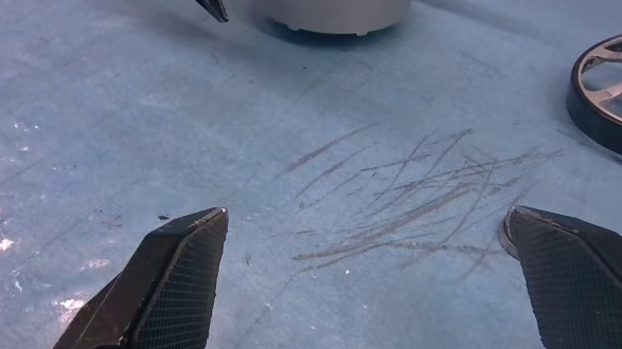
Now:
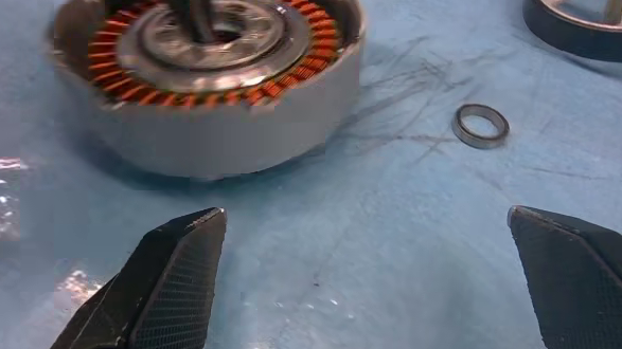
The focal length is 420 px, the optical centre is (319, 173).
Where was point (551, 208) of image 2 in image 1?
hidden
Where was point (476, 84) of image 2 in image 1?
[522, 186]
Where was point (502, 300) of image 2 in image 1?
out of view
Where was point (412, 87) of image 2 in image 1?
[456, 188]
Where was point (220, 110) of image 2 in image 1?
moved
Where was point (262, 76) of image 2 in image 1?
moved
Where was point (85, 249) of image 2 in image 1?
out of view
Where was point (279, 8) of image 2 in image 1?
moved
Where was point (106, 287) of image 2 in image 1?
on the gripper
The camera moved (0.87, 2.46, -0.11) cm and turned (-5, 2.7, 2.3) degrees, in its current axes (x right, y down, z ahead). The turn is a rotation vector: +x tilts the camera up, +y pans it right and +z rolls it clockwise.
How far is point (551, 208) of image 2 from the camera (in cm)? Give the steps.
In image 1: hidden, so can't triangulate
Depth by eye ≈ 13.7 cm
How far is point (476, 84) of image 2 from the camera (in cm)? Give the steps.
In image 1: (522, 186)
Lens distortion: small
Without the rotation = (522, 186) rotated by (5, -2.7, -2.3) degrees = (498, 142)
Disparity in y = 142 - 84 = 58 px
Pixels from centre = 142 - 173 = -31 px
Depth = (focal length × move down - pixels from centre × move ahead) / disparity = (420 × 2.46 - (-31) × (-0.11)) / 58 = (1033.2 - 3.41) / 58 = 1029.79 / 58 = 17.8 cm
